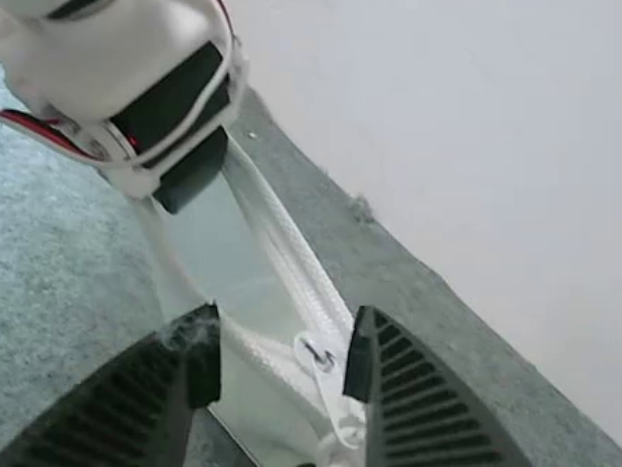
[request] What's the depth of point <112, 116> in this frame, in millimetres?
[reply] 152 millimetres
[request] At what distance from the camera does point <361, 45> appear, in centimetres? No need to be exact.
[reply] 67 centimetres
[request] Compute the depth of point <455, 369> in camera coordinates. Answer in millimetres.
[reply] 504 millimetres
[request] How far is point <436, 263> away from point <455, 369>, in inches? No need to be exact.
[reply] 5 inches
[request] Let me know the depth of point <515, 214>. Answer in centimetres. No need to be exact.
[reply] 56 centimetres
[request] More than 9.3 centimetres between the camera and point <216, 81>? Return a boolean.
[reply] True
